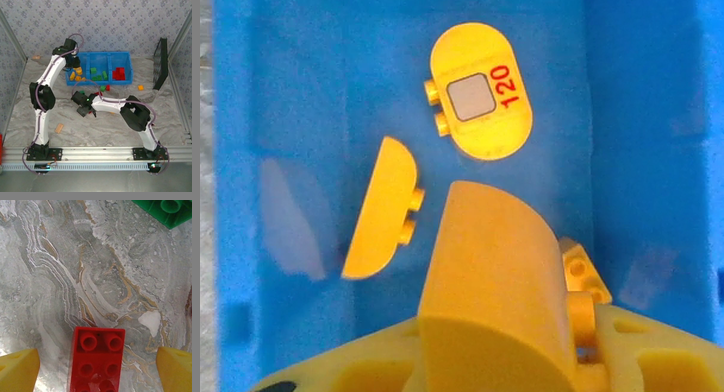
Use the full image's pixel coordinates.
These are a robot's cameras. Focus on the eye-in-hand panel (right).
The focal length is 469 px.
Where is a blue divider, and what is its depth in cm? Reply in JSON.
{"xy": [722, 110], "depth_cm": 14.4}
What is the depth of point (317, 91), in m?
0.186
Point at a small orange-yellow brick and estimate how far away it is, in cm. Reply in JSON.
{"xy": [586, 275], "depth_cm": 21.9}
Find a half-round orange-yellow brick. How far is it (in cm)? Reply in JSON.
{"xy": [382, 210], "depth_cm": 20.3}
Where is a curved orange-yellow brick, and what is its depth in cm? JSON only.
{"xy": [489, 300], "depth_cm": 5.9}
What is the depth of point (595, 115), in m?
0.245
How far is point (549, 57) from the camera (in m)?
0.249
